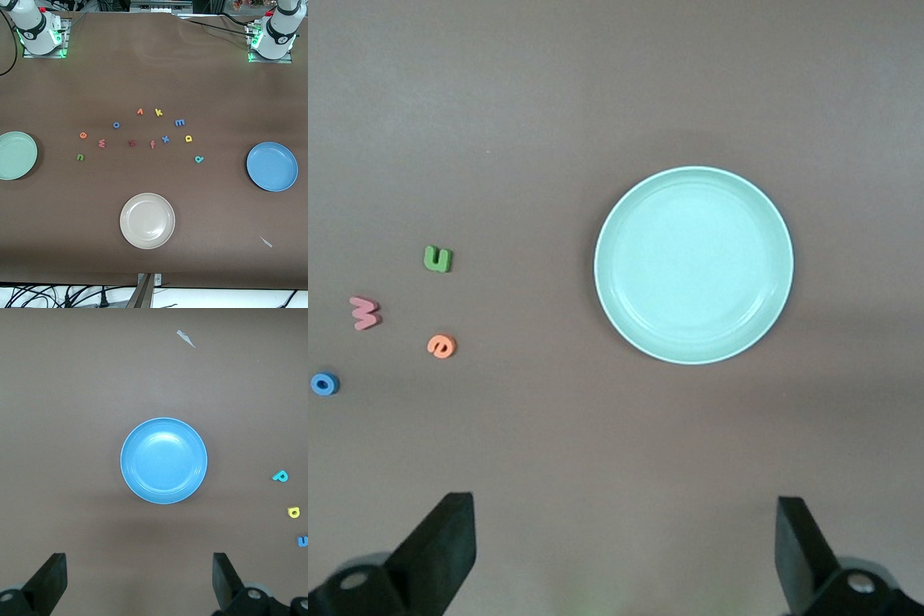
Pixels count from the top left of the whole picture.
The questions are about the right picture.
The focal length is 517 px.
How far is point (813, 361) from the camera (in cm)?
56.6
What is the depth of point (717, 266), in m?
0.534
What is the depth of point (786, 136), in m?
0.508
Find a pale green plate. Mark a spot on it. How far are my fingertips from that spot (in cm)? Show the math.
Where the fingertips would meet: at (630, 508), depth ≈ 16.4 cm
Pale green plate: at (694, 264), depth ≈ 53.4 cm
Forward = object depth - fingertip depth = 53.4 - 16.4 = 37.0 cm
Right of the fingertips ≈ 4.2 cm
Down from the fingertips ≈ -11.9 cm
Distance = sqrt(forward^2 + right^2 + down^2) = sqrt(37.0^2 + 4.2^2 + (-11.9)^2) = 39.1 cm
